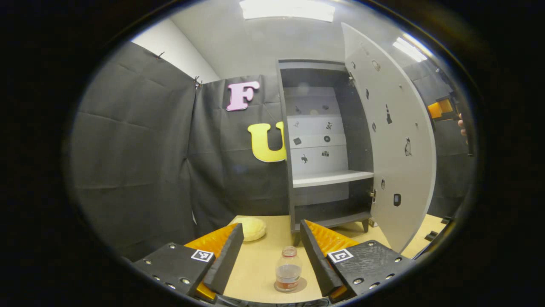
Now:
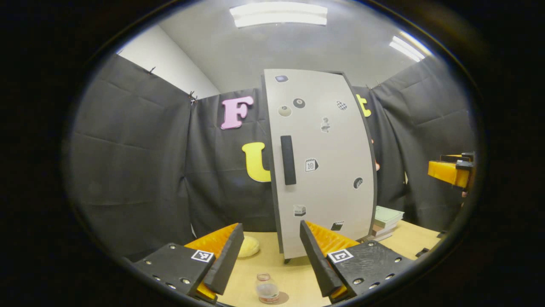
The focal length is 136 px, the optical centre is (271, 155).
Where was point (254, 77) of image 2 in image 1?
[259, 65]
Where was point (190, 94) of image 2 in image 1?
[195, 78]
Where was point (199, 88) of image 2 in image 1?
[202, 74]
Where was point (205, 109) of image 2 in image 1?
[210, 93]
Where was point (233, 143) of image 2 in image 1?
[238, 125]
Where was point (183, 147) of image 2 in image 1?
[187, 128]
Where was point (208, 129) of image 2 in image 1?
[213, 111]
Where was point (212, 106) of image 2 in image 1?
[218, 89]
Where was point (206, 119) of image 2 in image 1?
[211, 101]
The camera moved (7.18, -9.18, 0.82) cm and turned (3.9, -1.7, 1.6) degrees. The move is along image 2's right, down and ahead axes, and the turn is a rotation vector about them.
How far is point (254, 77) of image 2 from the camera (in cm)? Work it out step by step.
Match in image 1: (259, 65)
Lens distortion: too large to triangulate
Depth ≈ 226.9 cm
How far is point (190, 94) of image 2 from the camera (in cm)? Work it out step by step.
Match in image 1: (195, 78)
Lens distortion: too large to triangulate
Depth ≈ 116.7 cm
